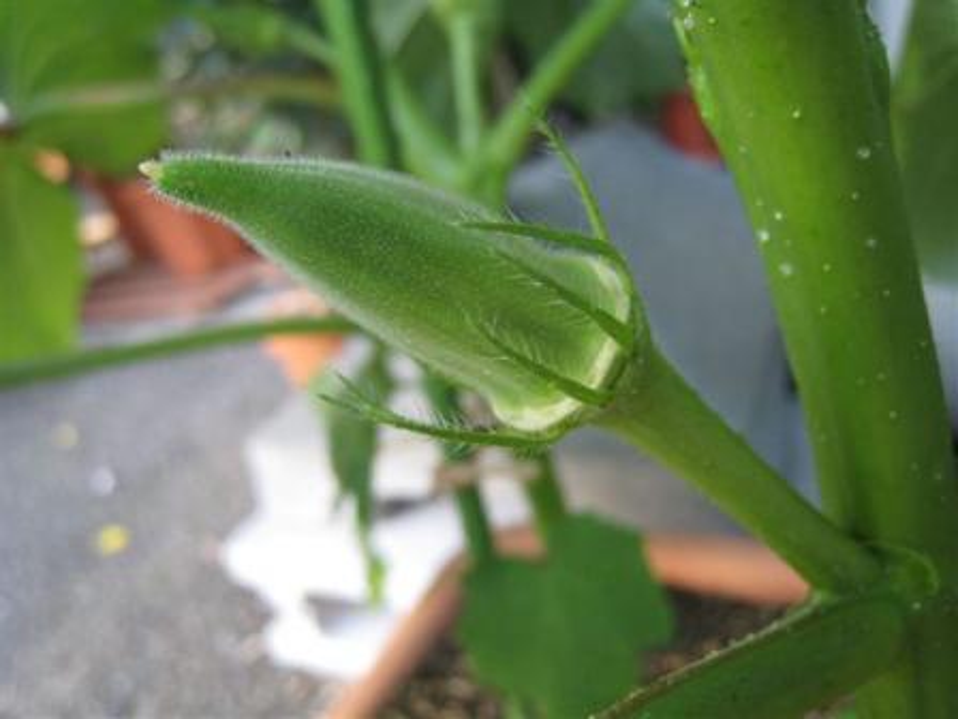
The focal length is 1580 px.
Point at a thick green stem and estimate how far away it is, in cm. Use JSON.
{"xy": [732, 476], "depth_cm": 15.5}
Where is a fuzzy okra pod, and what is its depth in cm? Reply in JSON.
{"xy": [503, 324], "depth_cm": 15.1}
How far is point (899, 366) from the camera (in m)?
0.153
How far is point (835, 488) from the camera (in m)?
0.160
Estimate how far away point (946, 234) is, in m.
0.181
